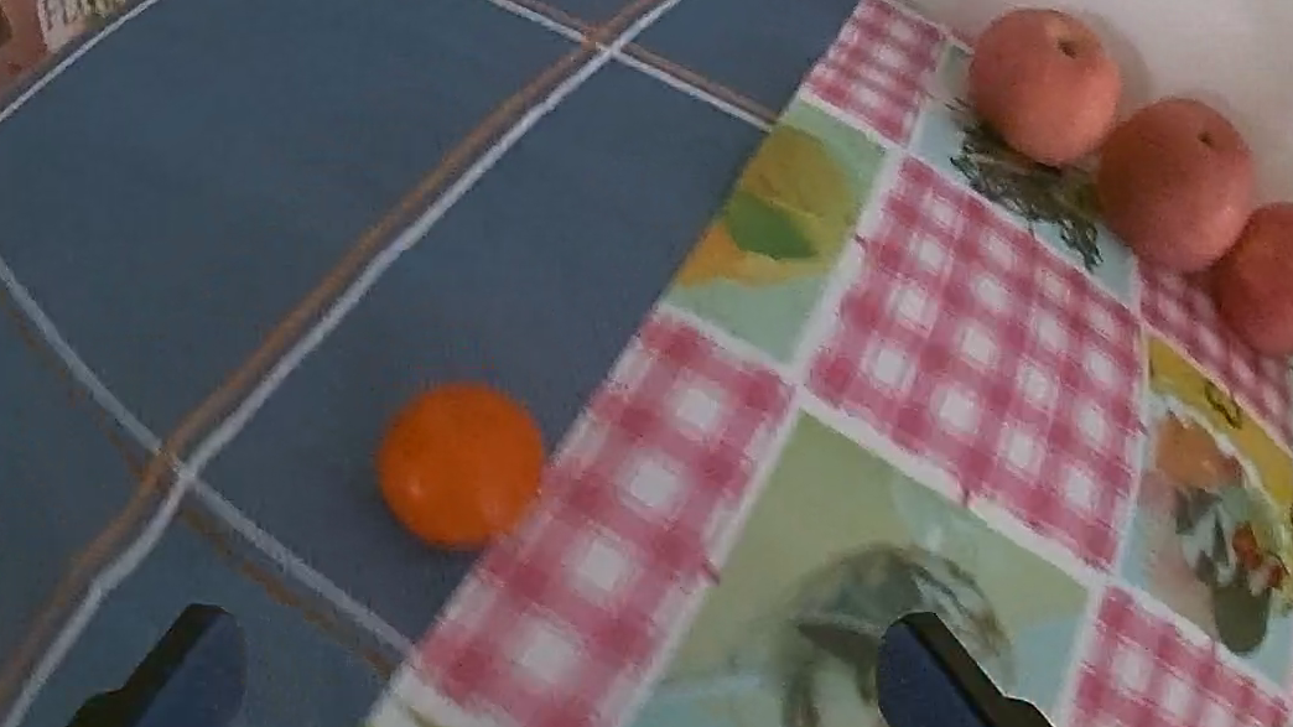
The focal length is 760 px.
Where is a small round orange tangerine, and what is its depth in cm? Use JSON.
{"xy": [462, 458], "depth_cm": 16.9}
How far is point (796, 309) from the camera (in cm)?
22.7
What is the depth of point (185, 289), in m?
0.214
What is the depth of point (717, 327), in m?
0.222
